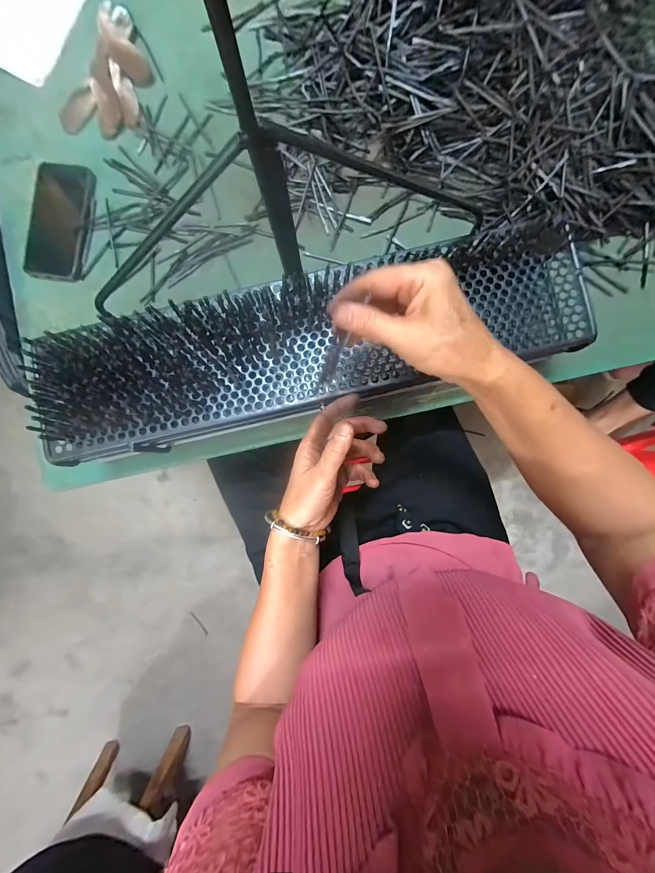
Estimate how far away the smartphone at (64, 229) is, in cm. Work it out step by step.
Edges: (71, 165), (54, 281)
Physical size across the line of sight ≈ 16.6 cm
Size in the image = √((71 - 54)² + (281 - 165)²) = 117 px
Focal length ≈ 290 px
Depth = focal length × physical size / size in the image = 290 × 16.6 / 117 = 41.1 cm
